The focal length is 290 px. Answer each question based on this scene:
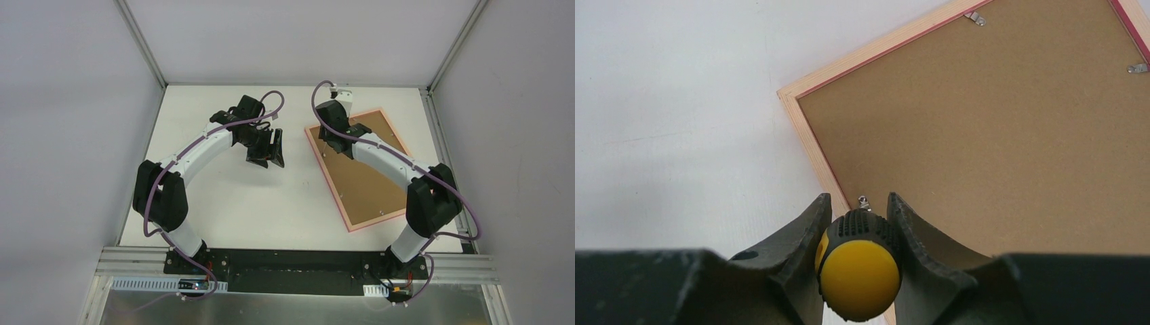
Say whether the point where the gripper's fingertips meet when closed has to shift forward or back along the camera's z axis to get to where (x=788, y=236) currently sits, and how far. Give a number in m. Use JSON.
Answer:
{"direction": "back", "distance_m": 0.061}

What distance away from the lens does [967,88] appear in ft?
0.912

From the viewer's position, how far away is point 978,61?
279 mm

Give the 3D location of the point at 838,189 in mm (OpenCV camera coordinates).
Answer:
(-20, 27, 276)

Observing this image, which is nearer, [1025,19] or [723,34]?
[1025,19]

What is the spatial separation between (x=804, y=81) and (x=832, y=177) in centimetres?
9.9

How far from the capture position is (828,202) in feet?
0.447

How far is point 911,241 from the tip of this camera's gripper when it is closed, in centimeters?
6.6

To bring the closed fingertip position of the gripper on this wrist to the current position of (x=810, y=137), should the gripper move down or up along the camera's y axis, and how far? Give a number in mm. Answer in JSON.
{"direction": "up", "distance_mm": 40}

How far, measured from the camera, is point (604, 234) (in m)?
0.308

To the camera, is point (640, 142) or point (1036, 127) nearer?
point (1036, 127)

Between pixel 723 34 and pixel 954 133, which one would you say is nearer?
pixel 954 133

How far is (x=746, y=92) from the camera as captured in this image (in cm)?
30.5

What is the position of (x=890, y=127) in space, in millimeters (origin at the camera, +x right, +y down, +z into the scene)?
(29, -32, 281)

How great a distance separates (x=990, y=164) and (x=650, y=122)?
0.351 meters

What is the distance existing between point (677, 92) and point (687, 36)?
6.2 cm

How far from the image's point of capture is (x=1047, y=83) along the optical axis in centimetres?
27.2

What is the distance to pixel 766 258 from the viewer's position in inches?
2.75

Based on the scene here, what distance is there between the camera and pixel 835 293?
8.8cm

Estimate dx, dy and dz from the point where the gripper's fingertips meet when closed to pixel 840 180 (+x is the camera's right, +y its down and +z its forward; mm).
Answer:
(-17, 1, 132)

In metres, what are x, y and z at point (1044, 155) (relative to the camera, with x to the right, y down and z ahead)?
(0.172, -0.004, 0.266)

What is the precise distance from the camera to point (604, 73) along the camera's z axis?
31.9 cm

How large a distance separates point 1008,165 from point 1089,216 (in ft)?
0.277

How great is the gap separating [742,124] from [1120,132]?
0.366m

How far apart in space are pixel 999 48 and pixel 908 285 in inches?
10.55
